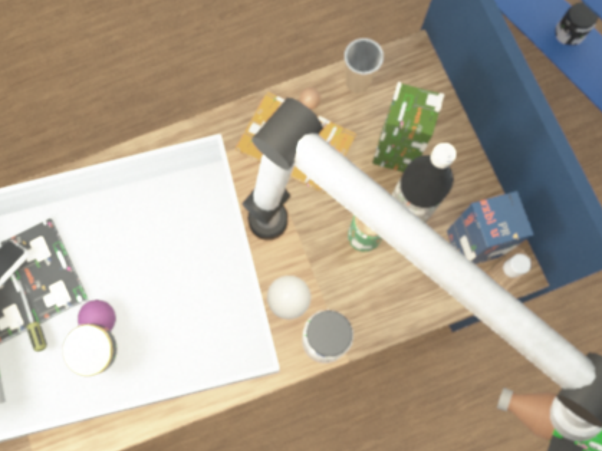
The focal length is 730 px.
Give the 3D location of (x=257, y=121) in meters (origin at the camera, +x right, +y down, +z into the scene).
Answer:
(-0.079, -0.192, 1.342)

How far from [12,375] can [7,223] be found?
0.28 metres

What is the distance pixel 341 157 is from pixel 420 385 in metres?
1.34

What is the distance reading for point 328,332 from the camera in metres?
1.12

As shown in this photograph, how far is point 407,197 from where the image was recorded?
1.16m

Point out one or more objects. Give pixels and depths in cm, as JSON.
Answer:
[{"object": "jar", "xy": [326, 336], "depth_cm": 111.9}, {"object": "box", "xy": [407, 127], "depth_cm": 114.3}]

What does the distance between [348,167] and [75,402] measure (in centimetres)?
71.4

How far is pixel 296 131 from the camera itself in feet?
2.57

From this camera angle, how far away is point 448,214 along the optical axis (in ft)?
4.33

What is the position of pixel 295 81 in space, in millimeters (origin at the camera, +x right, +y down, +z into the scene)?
(-11, -271, 1375)

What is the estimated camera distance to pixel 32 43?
2.22 meters

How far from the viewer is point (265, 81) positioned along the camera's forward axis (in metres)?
2.20

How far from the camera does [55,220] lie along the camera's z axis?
1.30 m

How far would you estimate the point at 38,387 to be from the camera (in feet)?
4.03
